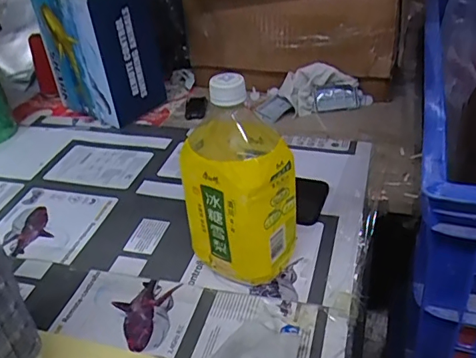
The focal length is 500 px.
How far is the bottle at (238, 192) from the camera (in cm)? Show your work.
Edges: (232, 72), (243, 282)
Real span ≈ 20.0 cm
Span in pixels = √((243 − 232)² + (282 − 72)²) = 210 px
Distance = focal length × real span ÷ span in pixels = 500 × 20.0 ÷ 210 = 47.6 cm
